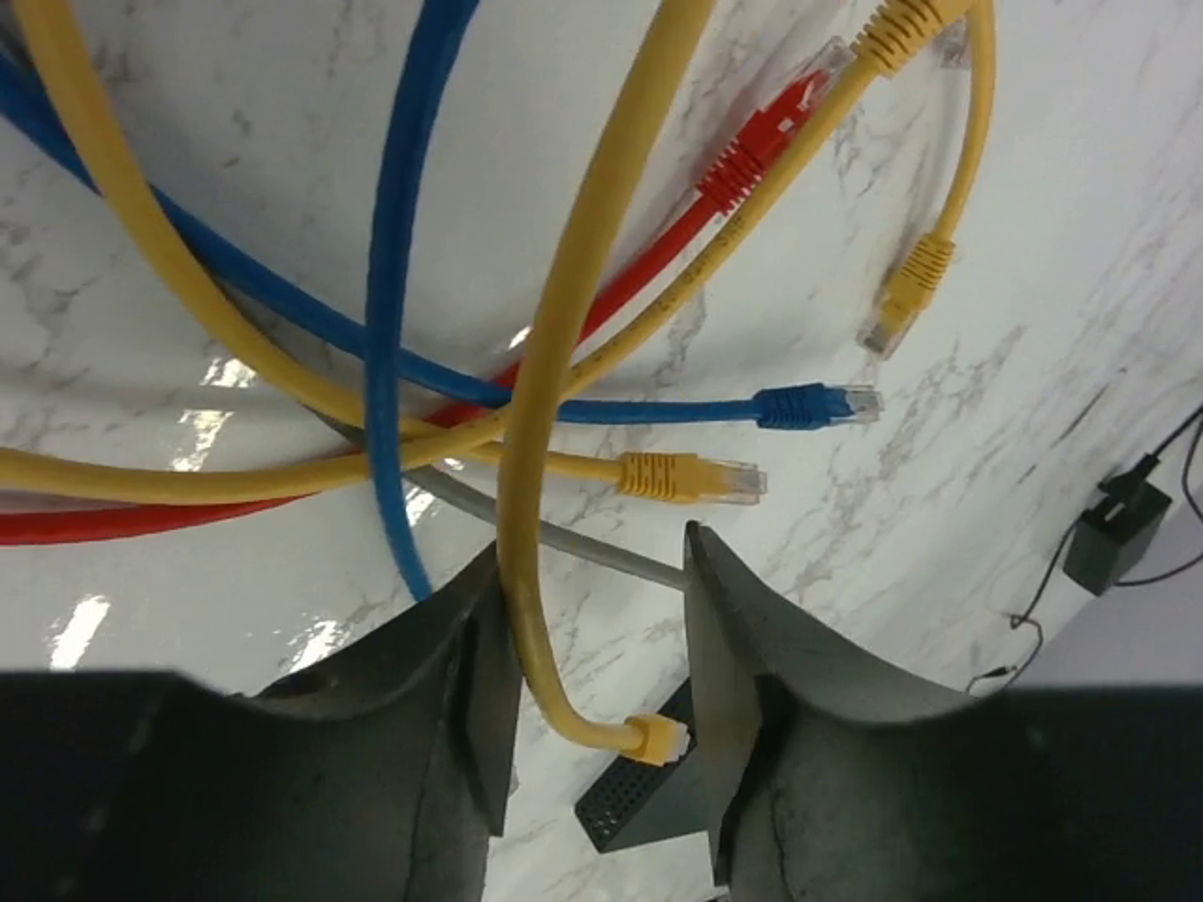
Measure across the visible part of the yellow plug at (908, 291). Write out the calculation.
Real span ≈ 4.3 cm
Opposite edges: (869, 350), (943, 239)
Span in pixels = √((943 - 869)² + (350 - 239)²) = 133 px
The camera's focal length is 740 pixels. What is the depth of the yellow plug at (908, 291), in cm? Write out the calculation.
Depth = focal length × real span / span in pixels = 740 × 4.3 / 133 = 23.9 cm
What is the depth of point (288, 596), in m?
0.184
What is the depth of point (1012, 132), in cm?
23.5
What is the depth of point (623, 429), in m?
0.216
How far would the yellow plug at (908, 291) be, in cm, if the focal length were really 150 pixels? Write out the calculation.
Depth = focal length × real span / span in pixels = 150 × 4.3 / 133 = 4.8 cm
